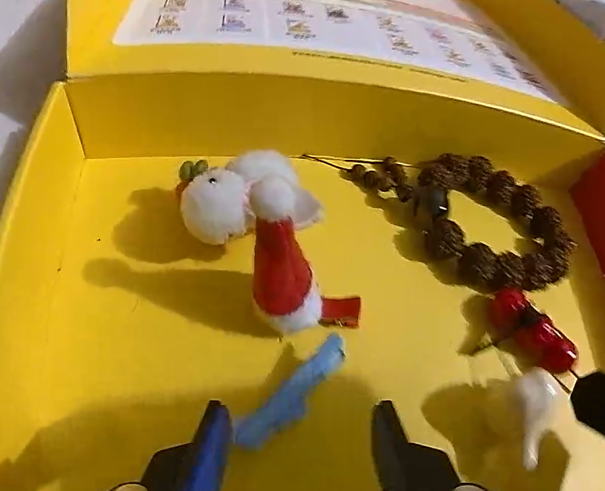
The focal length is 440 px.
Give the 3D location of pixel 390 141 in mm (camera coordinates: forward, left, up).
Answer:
(237, -48, 58)

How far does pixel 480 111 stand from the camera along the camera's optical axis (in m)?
0.22

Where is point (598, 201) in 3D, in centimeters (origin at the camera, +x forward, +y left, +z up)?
(25.2, -19.9, 3.6)

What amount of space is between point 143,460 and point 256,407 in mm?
49

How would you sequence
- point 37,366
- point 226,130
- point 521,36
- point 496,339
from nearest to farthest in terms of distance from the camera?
point 37,366
point 496,339
point 226,130
point 521,36

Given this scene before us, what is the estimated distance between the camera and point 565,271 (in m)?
0.21

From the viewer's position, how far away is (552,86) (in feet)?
0.88

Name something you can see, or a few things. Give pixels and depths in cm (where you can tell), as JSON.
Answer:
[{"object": "red bead charm", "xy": [536, 330], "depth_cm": 18.7}, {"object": "white plush clip", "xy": [220, 200], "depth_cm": 16.8}, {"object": "blue clip", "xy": [292, 394], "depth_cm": 16.1}, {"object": "box lid", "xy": [335, 13], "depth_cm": 25.7}, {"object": "brown bead bracelet", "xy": [500, 225]}, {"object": "open yellow box", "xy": [18, 294], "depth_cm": 13.9}]

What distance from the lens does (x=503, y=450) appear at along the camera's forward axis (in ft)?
0.55

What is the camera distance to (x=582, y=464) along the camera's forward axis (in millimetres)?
170

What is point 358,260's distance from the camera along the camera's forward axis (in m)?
0.21

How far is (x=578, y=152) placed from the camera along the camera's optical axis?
24.9 centimetres

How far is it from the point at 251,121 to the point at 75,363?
0.14m

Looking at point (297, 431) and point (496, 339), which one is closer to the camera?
point (297, 431)

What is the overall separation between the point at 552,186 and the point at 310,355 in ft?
0.70

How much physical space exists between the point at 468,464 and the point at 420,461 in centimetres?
10.2

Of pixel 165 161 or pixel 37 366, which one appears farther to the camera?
pixel 165 161

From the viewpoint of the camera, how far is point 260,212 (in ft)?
0.44
